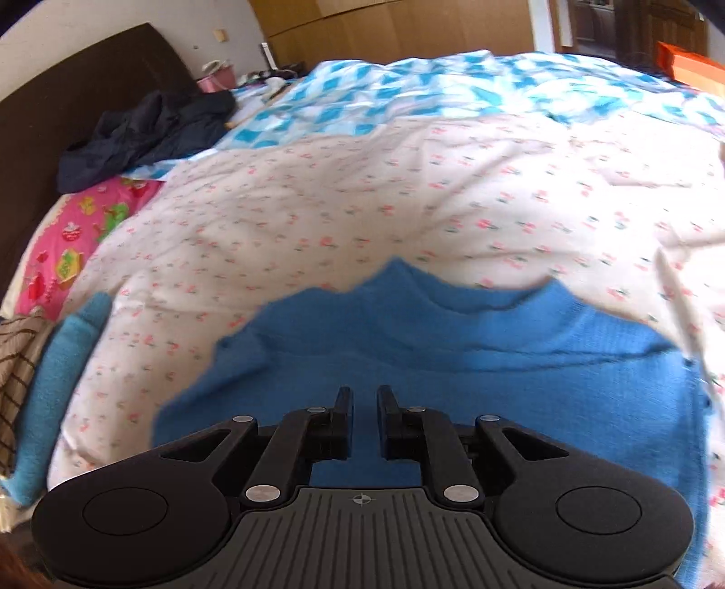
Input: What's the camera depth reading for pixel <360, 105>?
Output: I'd estimate 23.4 in.
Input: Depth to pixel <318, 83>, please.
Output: Estimated at 33.8 in.
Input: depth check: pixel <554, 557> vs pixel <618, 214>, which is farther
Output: Pixel <618, 214> is further away.
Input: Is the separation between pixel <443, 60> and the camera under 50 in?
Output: Yes
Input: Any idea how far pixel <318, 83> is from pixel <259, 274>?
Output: Somewhere around 33.5 in.
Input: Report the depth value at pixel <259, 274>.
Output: 12.9 in.
